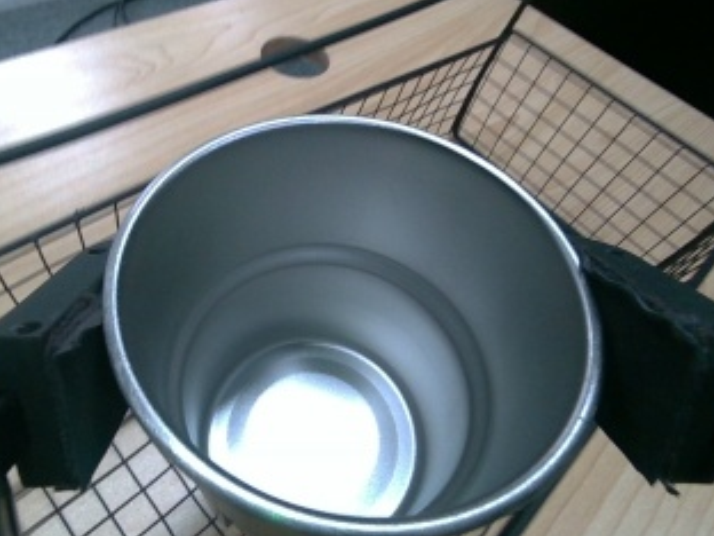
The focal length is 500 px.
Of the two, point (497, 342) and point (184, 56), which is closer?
point (497, 342)

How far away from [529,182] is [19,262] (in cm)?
29.1

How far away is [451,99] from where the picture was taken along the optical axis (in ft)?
1.155

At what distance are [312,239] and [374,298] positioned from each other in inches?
0.80

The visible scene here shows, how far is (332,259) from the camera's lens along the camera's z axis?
11.0 centimetres

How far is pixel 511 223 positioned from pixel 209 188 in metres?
0.055

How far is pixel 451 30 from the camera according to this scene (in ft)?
1.358

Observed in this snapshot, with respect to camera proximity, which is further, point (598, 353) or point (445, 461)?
point (445, 461)

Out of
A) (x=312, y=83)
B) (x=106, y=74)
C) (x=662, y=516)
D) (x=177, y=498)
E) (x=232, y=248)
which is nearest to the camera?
(x=232, y=248)

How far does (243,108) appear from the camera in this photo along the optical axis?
0.308 meters

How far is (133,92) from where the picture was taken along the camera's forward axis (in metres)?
0.296

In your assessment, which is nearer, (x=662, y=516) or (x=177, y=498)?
(x=177, y=498)

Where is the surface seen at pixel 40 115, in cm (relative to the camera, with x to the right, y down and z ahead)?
(-18.1, -8.7, 26.9)

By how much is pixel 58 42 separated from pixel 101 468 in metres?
1.433

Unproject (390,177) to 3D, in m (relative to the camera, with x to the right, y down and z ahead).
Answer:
(0.006, -0.018, 0.099)

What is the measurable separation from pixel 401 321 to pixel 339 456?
33 mm

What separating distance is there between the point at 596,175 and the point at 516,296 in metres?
0.289

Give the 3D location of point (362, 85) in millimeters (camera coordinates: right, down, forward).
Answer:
(3, -126, 346)

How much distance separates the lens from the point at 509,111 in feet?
1.192

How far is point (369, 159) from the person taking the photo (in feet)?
0.320

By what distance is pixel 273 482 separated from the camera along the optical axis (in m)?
0.104

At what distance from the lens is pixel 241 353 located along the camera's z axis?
0.111m

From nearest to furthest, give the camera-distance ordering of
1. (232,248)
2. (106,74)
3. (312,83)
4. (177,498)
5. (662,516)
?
(232,248) < (177,498) < (662,516) < (106,74) < (312,83)
